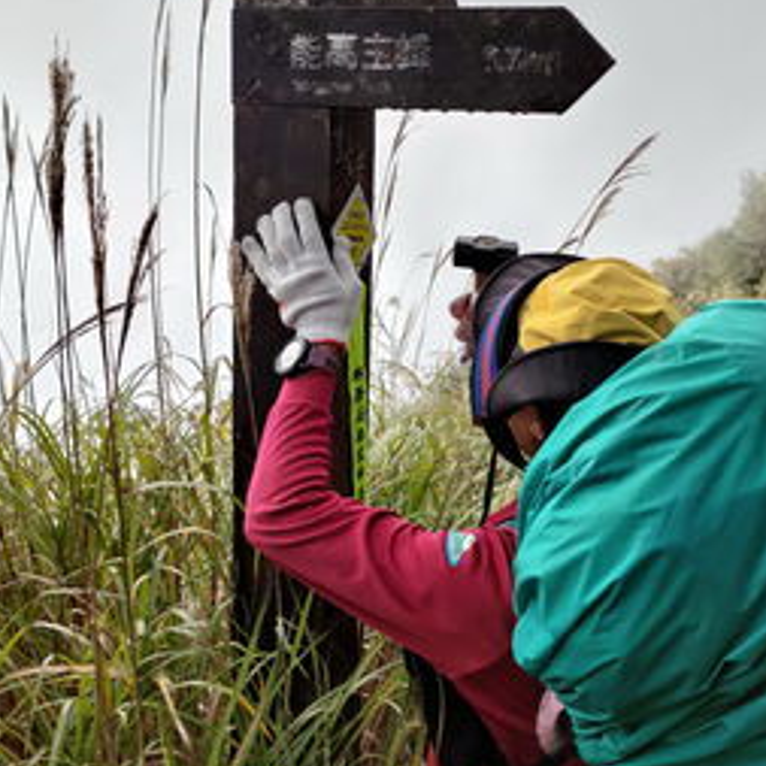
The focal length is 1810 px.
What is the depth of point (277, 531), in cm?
201.2
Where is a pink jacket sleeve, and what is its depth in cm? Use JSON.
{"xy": [373, 546], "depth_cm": 196.5}
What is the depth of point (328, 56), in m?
2.25
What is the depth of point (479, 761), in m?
2.04
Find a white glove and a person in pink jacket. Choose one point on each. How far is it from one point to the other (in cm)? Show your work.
White glove: pixel (304, 274), depth ≈ 222.3 cm
Person in pink jacket: pixel (401, 564), depth ≈ 194.9 cm
Difference across the image ≈ 34.4 cm
Depth difference = 222.3 - 194.9 = 27.4 cm
Total distance = √(difference across the image² + depth difference²) = √(34.4² + 27.4²) = 44.0 cm
